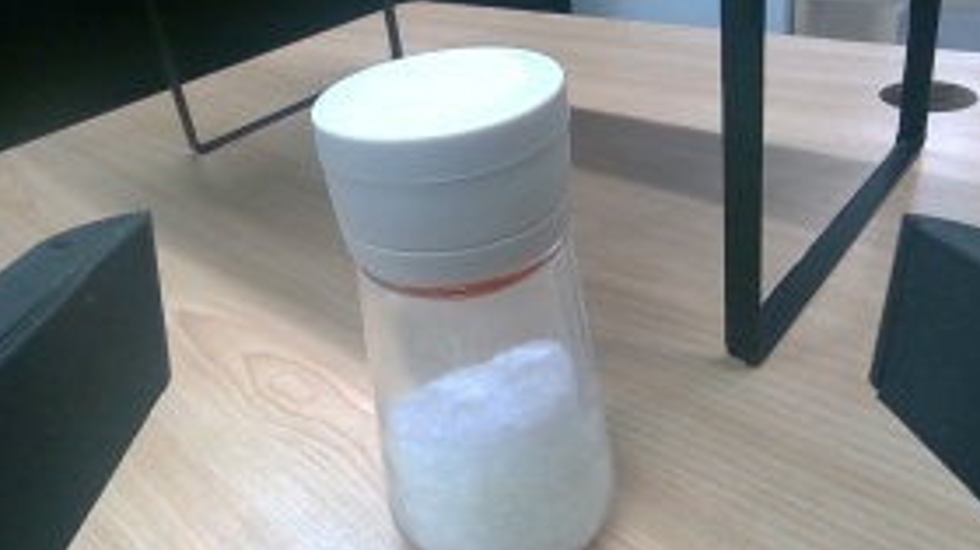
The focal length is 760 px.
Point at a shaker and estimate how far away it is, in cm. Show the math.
Position in the image: (470, 310)
Edge pixels: (365, 330), (584, 303)
Size in pixels = sqrt((584 - 365)^2 + (330 - 303)^2) = 221 px
True size ≈ 5.2 cm
Distance = focal length * true size / size in pixels = 760 * 5.2 / 221 = 17.9 cm
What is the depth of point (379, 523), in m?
0.227
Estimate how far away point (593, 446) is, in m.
0.194
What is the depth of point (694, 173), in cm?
38.9
